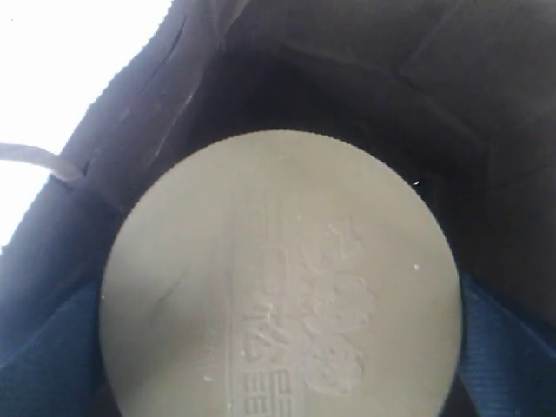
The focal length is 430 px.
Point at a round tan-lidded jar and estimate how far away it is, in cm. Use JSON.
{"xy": [278, 278], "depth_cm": 11.0}
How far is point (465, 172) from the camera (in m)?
0.273
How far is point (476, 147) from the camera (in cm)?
26.0
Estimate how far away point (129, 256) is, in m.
0.110
